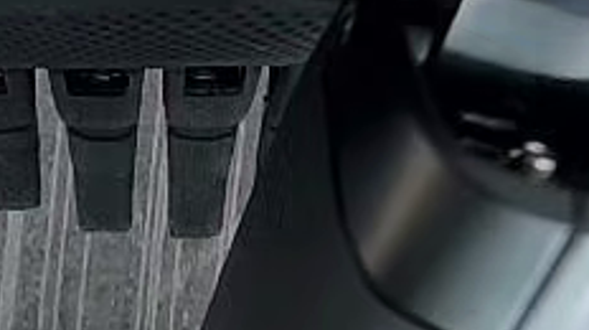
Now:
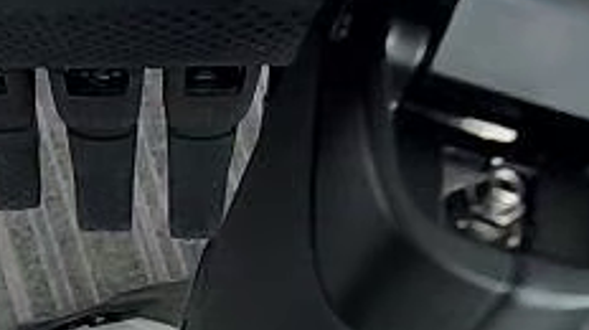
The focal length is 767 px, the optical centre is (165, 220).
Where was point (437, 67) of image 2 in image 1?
on the gripper
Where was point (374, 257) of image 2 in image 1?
on the gripper
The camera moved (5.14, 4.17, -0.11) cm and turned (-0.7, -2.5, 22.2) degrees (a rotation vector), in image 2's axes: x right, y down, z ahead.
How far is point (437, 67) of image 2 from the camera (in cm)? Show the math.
In image 1: it moves with the camera, so can't triangulate
Estimated depth ≈ 6.2 cm
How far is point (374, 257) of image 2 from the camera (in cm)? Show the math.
In image 1: it moves with the camera, so can't triangulate
Estimated depth ≈ 6.3 cm
